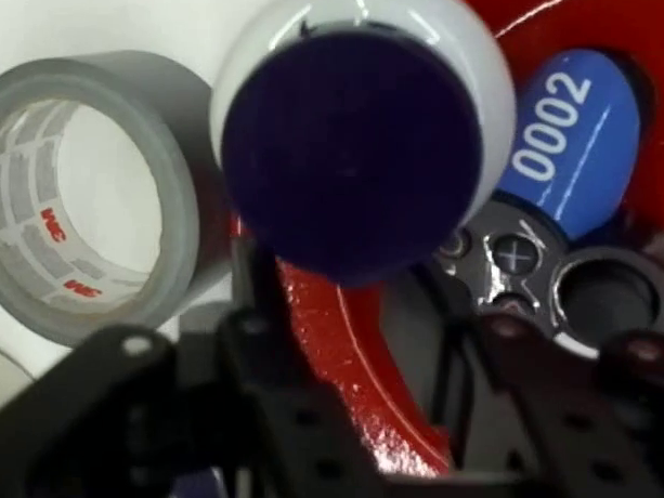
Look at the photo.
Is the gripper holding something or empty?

Holding something

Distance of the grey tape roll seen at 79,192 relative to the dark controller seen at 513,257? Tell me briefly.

About 17.6 centimetres, straight-line.

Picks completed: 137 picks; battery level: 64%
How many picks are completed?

137 picks have been completed.

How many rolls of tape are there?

One

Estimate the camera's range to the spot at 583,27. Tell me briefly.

About 24.0 centimetres from the camera.

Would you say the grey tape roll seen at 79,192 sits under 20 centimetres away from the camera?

No

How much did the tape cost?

Can't tell from the photo

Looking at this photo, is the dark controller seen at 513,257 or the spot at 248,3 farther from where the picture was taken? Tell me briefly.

My answer is the spot at 248,3.

